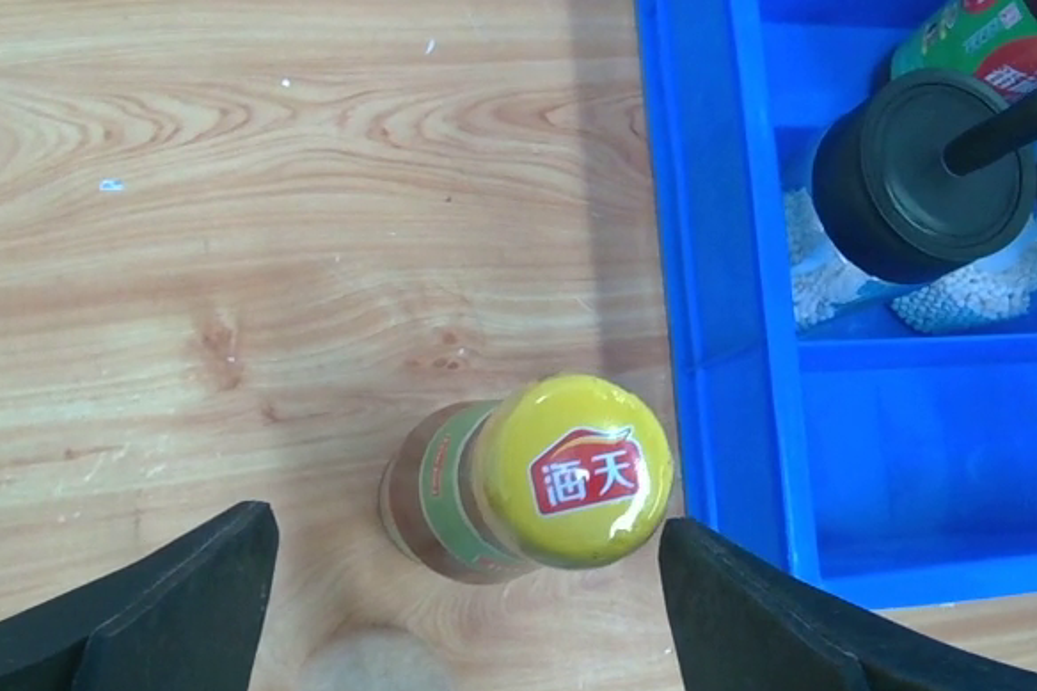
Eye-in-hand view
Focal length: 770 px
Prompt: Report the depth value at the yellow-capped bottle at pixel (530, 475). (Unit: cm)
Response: 12.2

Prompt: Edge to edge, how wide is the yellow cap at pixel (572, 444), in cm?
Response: 3.2

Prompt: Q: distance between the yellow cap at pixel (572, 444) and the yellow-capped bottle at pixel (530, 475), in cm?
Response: 0.8

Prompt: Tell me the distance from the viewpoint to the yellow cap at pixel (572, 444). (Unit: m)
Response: 0.121

